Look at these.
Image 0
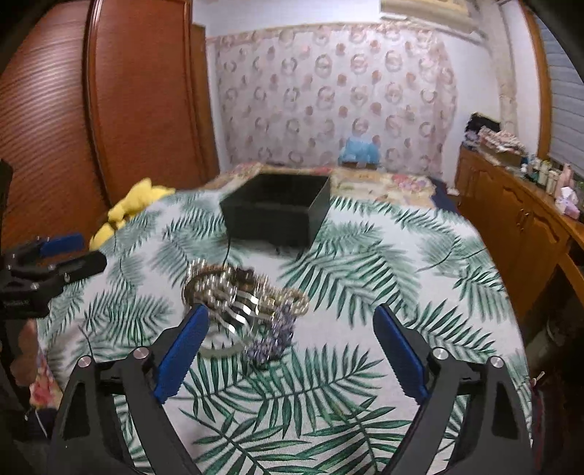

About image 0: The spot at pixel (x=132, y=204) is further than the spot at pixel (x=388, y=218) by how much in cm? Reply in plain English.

The additional distance from the camera to the spot at pixel (x=132, y=204), beyond the spot at pixel (x=388, y=218), is 29.6 centimetres.

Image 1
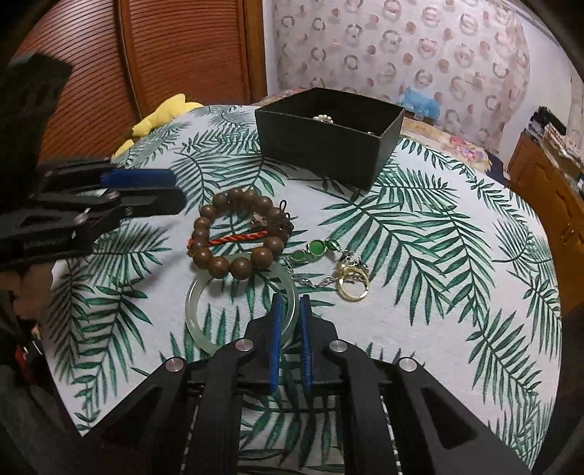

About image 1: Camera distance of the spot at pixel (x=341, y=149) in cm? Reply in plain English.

The camera sees the spot at pixel (x=341, y=149) at a depth of 17.6 centimetres.

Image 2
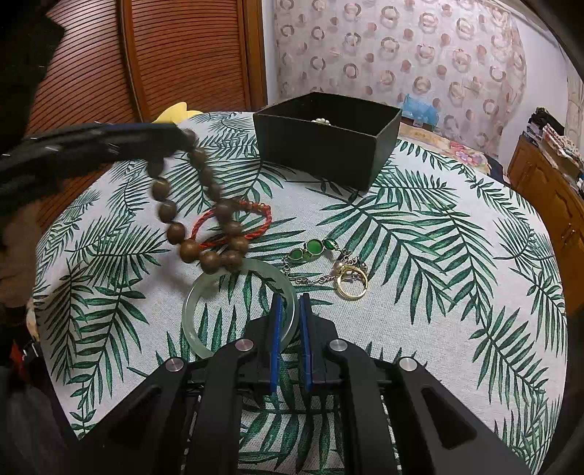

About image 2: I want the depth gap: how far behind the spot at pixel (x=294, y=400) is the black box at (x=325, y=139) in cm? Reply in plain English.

The depth gap between the spot at pixel (x=294, y=400) and the farther black box at (x=325, y=139) is 8.2 centimetres.

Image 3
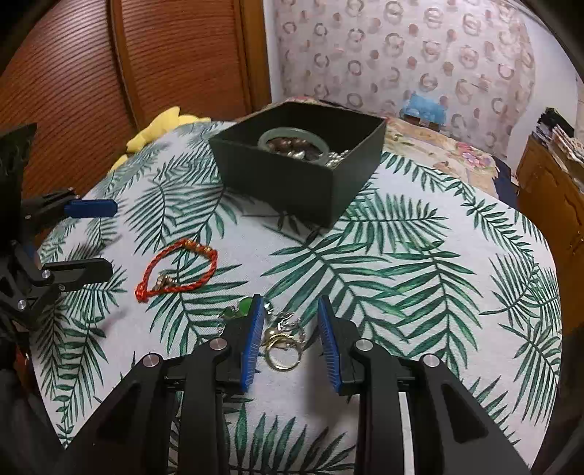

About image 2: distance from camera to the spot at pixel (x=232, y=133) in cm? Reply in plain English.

From where the picture was taken, the spot at pixel (x=232, y=133) is about 30.9 centimetres away.

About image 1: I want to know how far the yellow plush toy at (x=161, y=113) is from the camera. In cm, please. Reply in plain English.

The distance from the camera to the yellow plush toy at (x=161, y=113) is 53.1 centimetres.

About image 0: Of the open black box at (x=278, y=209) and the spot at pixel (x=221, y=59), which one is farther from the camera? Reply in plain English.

Between the spot at pixel (x=221, y=59) and the open black box at (x=278, y=209), the greater distance from the camera belongs to the spot at pixel (x=221, y=59).

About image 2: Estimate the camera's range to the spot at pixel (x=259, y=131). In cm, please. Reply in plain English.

The estimated depth of the spot at pixel (x=259, y=131) from the camera is 21.1 centimetres.

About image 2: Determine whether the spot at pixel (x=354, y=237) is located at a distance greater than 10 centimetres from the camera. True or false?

True.

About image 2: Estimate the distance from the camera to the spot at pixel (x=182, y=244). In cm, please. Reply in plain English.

The distance from the camera to the spot at pixel (x=182, y=244) is 12.7 centimetres.

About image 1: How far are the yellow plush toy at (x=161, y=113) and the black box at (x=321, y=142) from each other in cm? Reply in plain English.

The black box at (x=321, y=142) lies at a distance from the yellow plush toy at (x=161, y=113) of about 64.7 centimetres.

